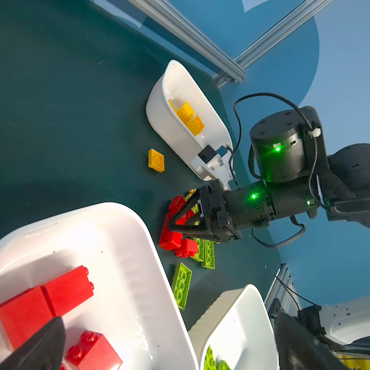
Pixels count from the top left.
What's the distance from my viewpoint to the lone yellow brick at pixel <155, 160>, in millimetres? Somewhere near 372 millimetres.
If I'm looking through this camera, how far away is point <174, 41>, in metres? The depth is 0.58 metres.
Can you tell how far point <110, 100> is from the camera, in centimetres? Close to 35 centimetres.
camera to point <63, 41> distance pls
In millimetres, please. That's 312 millimetres.
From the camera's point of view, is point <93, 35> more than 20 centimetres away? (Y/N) Y
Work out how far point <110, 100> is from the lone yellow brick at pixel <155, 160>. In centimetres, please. Best guess: 12 centimetres.
